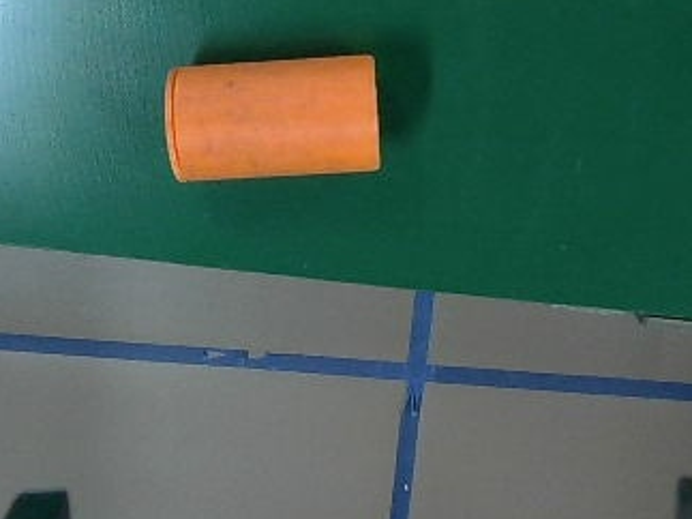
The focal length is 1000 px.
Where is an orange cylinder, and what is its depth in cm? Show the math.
Pixel: (296, 116)
Edge pixels: (165, 124), (377, 112)
Apparent span = sqrt((377 - 165)**2 + (124 - 112)**2) = 212 px
Actual span ~ 8.1 cm
Depth = focal length * actual span / apparent span = 1000 * 8.1 / 212 = 38.2 cm
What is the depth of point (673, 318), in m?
0.425
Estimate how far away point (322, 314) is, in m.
0.512
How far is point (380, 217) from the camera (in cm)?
42.0
